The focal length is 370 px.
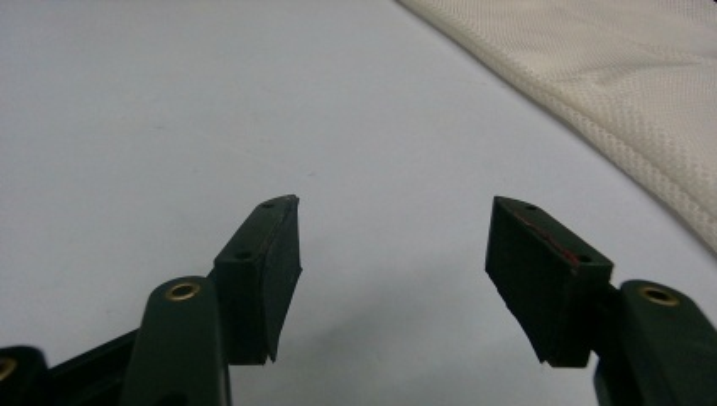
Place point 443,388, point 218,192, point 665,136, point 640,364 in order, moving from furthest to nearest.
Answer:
point 665,136
point 218,192
point 443,388
point 640,364

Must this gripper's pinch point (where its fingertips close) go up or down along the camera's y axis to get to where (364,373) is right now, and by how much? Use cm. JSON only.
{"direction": "down", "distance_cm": 4.6}

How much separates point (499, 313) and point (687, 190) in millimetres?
144

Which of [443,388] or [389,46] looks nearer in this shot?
[443,388]

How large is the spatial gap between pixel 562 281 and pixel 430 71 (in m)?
0.214

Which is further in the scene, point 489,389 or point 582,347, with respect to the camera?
point 489,389

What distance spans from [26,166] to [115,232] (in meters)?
0.059

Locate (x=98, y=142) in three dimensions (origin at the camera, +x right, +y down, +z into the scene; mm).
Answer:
(-122, -28, 171)

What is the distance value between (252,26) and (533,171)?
221 millimetres

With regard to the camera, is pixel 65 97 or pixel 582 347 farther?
pixel 65 97

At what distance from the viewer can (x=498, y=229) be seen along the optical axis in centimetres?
9.6

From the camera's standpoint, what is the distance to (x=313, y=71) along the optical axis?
0.239 meters

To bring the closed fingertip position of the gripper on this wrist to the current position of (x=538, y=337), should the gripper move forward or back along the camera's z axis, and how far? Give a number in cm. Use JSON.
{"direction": "back", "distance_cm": 3.4}

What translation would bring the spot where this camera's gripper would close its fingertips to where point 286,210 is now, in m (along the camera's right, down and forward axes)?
(-0.027, -0.006, -0.022)

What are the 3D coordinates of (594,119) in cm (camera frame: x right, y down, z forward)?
(14.8, -5.3, 22.8)

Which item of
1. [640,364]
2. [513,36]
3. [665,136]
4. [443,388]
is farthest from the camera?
[513,36]

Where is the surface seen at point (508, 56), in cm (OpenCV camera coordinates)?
(11.2, -11.0, 27.3)

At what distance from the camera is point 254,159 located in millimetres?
176

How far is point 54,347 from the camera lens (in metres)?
0.110

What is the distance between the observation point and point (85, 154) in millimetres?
165

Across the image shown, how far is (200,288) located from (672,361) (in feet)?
0.247

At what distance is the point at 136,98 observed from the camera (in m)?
0.197

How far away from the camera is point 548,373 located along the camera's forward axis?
0.404ft

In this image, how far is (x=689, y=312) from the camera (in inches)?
2.42

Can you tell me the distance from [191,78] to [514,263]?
0.207m

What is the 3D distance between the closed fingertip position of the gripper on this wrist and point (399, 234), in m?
0.044

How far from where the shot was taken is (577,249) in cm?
7.3
